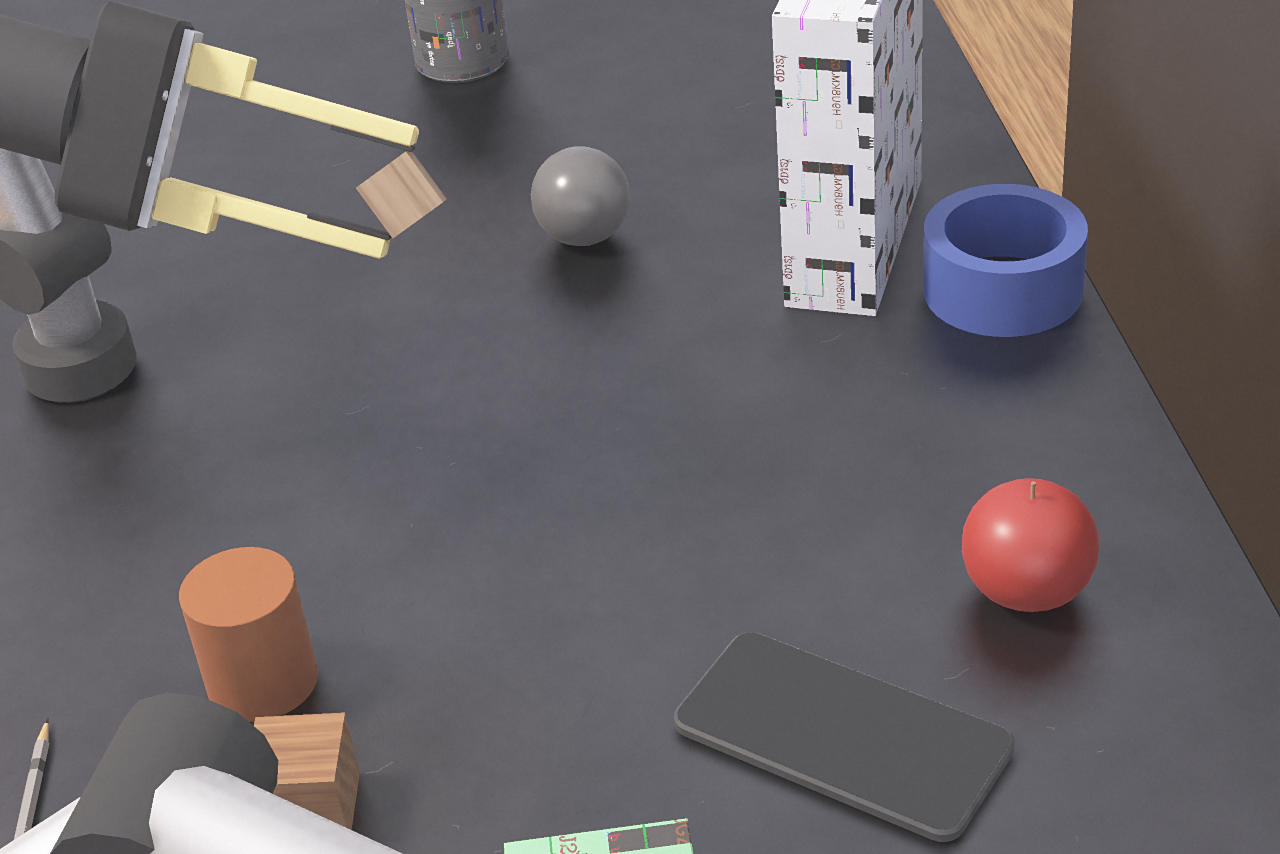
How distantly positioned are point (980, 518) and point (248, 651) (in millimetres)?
383

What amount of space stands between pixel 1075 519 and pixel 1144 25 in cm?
87.5

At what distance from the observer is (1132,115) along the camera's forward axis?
74.14 inches

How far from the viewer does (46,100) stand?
40.21 inches

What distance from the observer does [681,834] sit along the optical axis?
0.96m

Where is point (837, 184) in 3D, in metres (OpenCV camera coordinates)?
(0.121, -0.148, 1.262)

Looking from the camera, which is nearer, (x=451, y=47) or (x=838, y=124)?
(x=838, y=124)

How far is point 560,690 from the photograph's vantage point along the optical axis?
3.551 ft

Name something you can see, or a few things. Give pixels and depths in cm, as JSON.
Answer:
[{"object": "block", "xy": [401, 193], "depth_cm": 105.0}]

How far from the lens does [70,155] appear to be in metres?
1.03

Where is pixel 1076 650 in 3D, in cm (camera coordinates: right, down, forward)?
(22.7, 11.6, 107.5)

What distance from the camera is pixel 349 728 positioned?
3.521 ft

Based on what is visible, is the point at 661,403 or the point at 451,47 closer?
the point at 661,403

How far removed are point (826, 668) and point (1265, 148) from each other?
2.377 ft

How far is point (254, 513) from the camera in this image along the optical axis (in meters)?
1.21

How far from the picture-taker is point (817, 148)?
1.25m

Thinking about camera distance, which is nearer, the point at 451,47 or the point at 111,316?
the point at 111,316

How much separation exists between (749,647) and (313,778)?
0.24m
